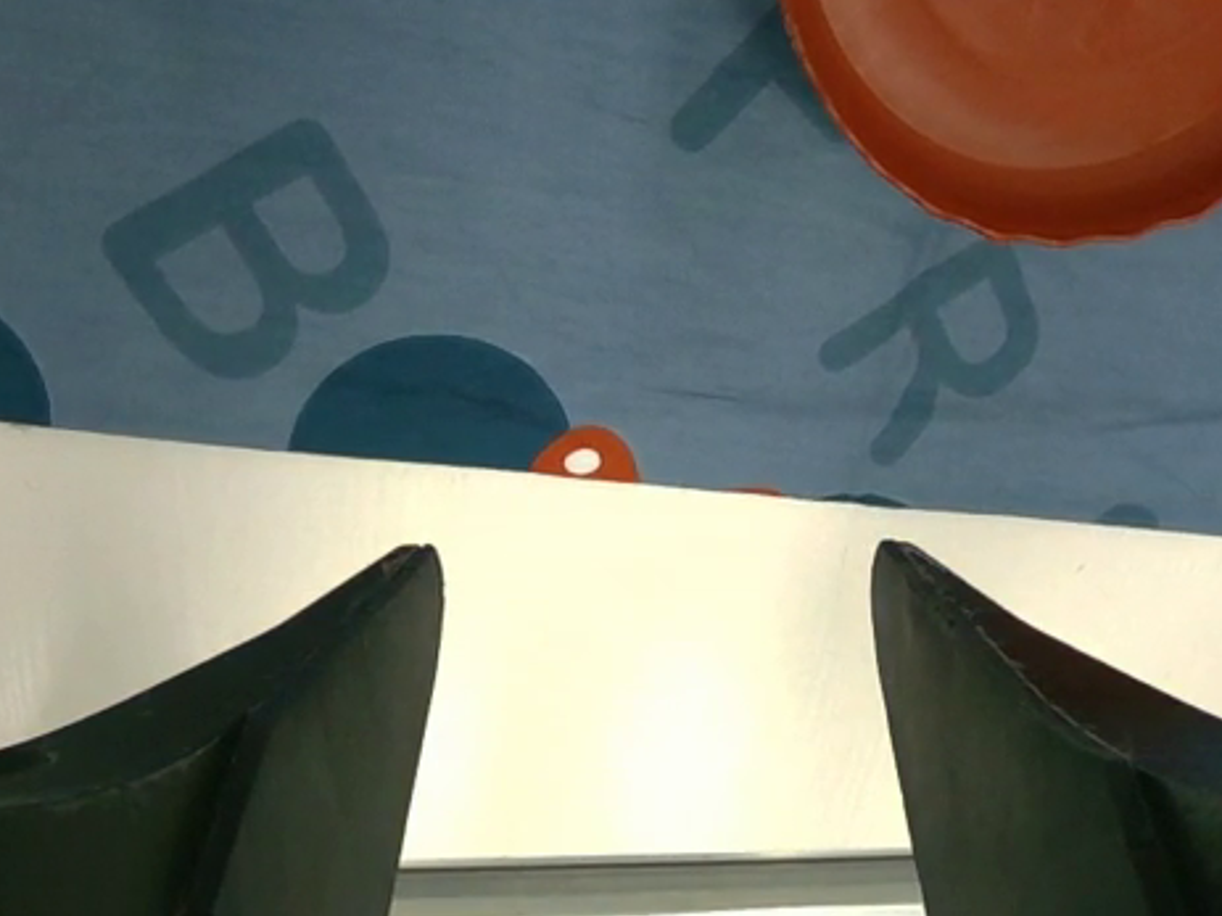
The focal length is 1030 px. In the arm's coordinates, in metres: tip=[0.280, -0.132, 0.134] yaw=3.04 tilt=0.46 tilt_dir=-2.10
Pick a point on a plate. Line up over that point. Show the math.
Plate: at (1075, 14)
Going straight down, the gripper lands at: (562, 307)
Error right in the image ≈ 0.122 m
Error up in the image ≈ 0.065 m
Image right, in the arm's axes = (cos(yaw), sin(yaw)) = (cos(3.04), sin(3.04)) = (-0.995, 0.101)
Image up, in the arm's axes = (-sin(yaw), cos(yaw)) = (-0.101, -0.995)
Move = error right · image right + error up · image up = 0.122 · (-0.995, 0.101) + 0.065 · (-0.101, -0.995) = (-0.128, -0.052) m
Goal = tip + move = (0.280, -0.132) + (-0.128, -0.052) = (0.152, -0.184) m
Distance to move = √((-0.128)² + (-0.052)²) = 0.138 m
Lined up before moving (within 0.02 m)? 0.138 ≥ 0.02, so no
